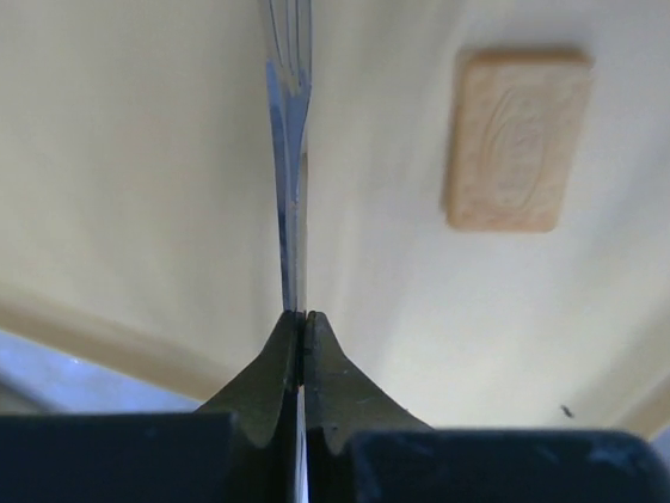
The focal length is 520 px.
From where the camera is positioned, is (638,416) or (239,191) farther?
(638,416)

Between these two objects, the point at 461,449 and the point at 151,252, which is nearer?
the point at 461,449

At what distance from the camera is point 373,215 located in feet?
0.60

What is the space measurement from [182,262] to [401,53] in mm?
110

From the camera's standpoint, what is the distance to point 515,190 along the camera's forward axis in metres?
0.17

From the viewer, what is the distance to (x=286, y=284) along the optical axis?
0.20m

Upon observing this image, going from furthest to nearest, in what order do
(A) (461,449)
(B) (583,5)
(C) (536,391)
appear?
(C) (536,391)
(B) (583,5)
(A) (461,449)

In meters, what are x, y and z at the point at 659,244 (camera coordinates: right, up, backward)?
(0.111, 0.002, -0.184)

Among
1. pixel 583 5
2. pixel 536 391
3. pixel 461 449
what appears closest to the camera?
pixel 461 449

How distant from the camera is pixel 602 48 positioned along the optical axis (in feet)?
0.50

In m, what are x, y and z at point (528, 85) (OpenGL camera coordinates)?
(0.056, 0.048, -0.154)

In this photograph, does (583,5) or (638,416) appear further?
(638,416)

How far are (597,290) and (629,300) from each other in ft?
0.04

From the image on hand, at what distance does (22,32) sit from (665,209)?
215mm

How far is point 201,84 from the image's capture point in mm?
162

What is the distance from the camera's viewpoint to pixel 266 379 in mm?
93

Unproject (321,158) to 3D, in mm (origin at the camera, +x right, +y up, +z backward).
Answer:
(-5, 31, -173)

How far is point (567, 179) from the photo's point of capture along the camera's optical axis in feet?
0.57

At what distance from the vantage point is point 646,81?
156 mm

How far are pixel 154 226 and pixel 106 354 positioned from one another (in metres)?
0.07

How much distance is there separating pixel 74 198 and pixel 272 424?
0.496ft

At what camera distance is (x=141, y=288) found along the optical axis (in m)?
0.21

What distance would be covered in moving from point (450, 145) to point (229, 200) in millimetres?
78
